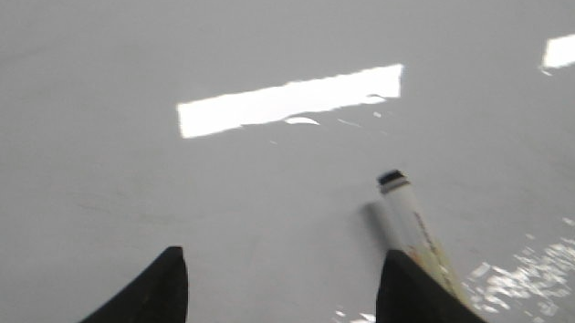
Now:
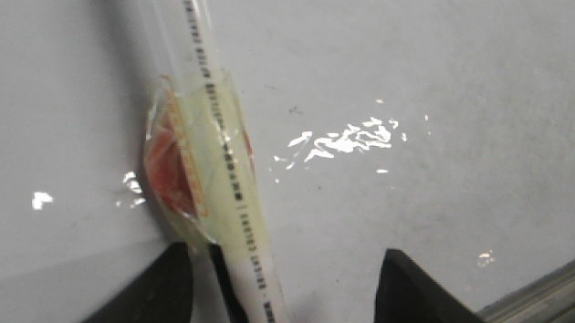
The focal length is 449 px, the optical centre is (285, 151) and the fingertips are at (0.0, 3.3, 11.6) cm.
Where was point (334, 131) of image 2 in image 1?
[502, 260]
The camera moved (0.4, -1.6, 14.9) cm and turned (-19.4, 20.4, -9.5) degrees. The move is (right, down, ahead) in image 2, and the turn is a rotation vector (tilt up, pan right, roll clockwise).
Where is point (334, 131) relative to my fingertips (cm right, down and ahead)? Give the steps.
In image 1: (502, 260)
Lens distortion: small
Corrected for the turn = (502, 260) rotated by (19.4, -20.4, 9.5) degrees = (317, 120)
Parallax in x = 317 − 334 = -17 px
Pixels from centre = 317 − 285 = 32 px
Depth = (focal length × move right − pixels from centre × move ahead) ÷ parallax = (449 × 0.4 − 32 × 14.9) ÷ (-17) = (179.6 − 476.8) ÷ (-17) = -297.2 ÷ (-17) = 17.5 cm
Right of the camera = (x − centre x) × depth ÷ focal length = (334 − 285) × 17.5 ÷ 449 = 1.9 cm
Down from the camera = (y − centre y) × depth ÷ focal length = (131 − 151) × 17.5 ÷ 449 = -0.8 cm
From the fingertips = (right, down, depth) − fingertips = (1.9, -0.8, 17.5) − (0.0, 3.3, 11.6) = (1.9, -4.1, 5.9) cm
If I closed now, would that point be between the fingertips? no
